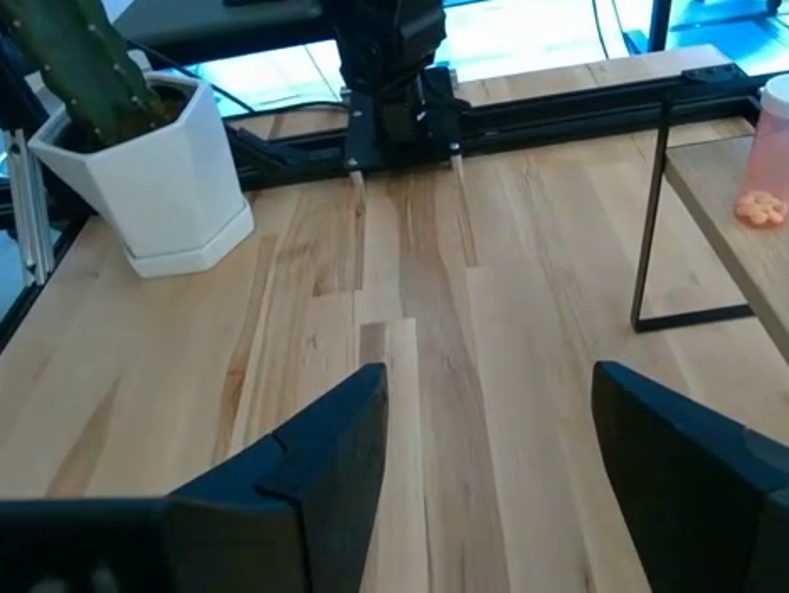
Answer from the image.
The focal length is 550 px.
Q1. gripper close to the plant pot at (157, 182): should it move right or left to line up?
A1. left

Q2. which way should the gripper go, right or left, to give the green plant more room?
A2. right

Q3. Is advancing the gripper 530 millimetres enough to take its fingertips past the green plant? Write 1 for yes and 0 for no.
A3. 1

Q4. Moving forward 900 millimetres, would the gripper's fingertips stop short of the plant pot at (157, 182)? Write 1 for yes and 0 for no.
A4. 0

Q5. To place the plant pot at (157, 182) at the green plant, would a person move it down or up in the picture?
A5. up

